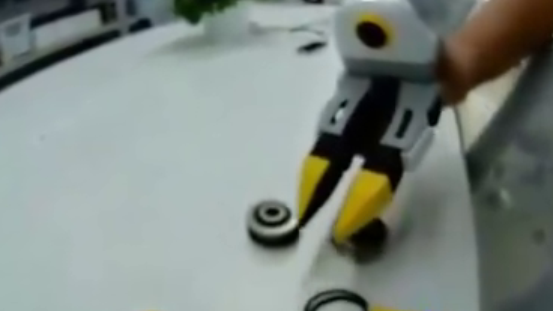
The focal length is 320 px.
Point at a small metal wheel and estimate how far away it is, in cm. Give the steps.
Pixel: (272, 223)
Edge pixels: (272, 200), (272, 247)
Size in pixels = 247 - 200 = 47 px
True size ~ 3.8 cm
Distance from the camera = focal length * true size / size in pixels = 320 * 3.8 / 47 = 25.9 cm
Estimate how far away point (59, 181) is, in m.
0.331
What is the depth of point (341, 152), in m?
0.222
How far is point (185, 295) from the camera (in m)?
0.209
